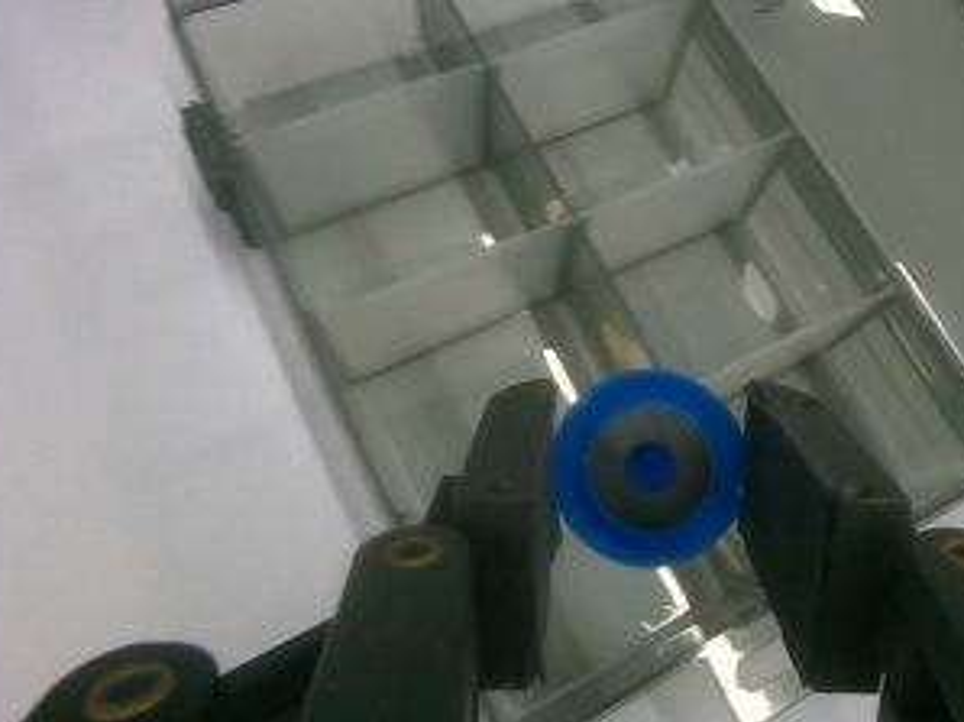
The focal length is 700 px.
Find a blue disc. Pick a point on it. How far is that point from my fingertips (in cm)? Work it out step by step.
Where the fingertips would meet: pixel (639, 442), depth ≈ 11.2 cm
Blue disc: pixel (648, 409), depth ≈ 8.8 cm
Forward = object depth − fingertip depth = 8.8 − 11.2 = -2.4 cm
Right of the fingertips ≈ -0.1 cm
Down from the fingertips ≈ -0.6 cm
Straight-line distance = √(forward² + right² + down²) = √((-2.4)² + (-0.1)² + (-0.6)²) = 2.5 cm
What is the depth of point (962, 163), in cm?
23.3
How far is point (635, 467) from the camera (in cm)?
8.9
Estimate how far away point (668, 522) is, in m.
0.089
